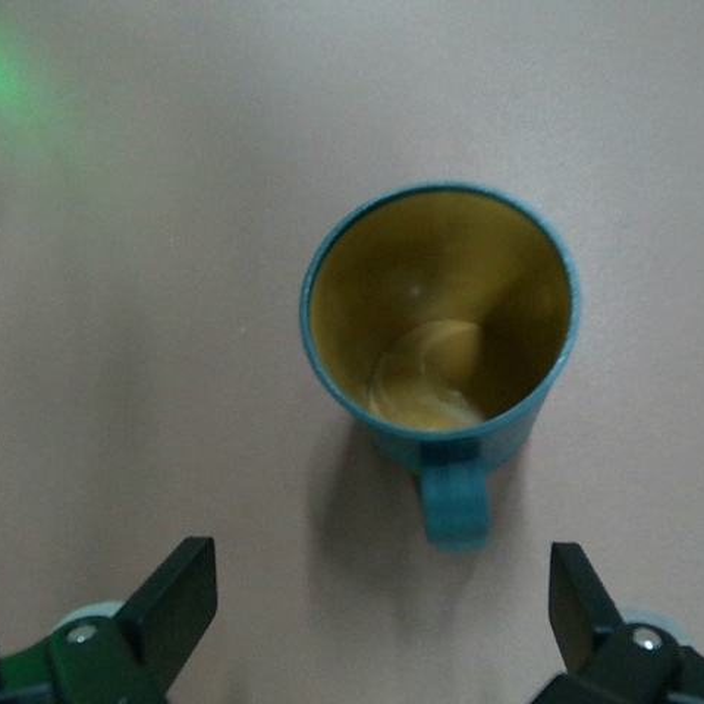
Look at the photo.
### If the two objects were actually the same size, which would look bigger in the image, the handle or the cup? Format: JSON
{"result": "the handle"}

### With two side-by-side cameras at this spot, which would have the bigger pixel offset between views: the cup or the handle? Format: JSON
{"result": "the handle"}

